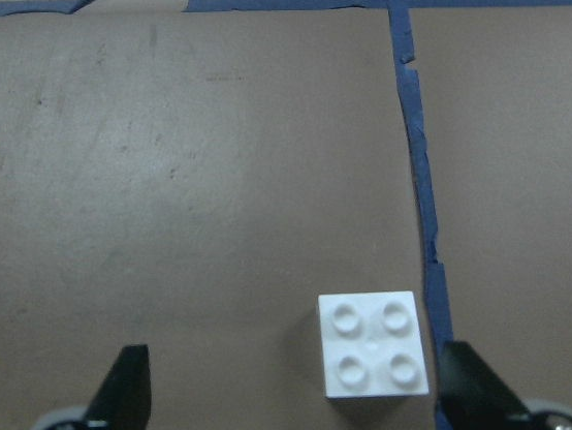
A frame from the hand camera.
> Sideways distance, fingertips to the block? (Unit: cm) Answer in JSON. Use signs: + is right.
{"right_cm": 2.5}
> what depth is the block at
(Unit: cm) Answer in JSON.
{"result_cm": 15.6}
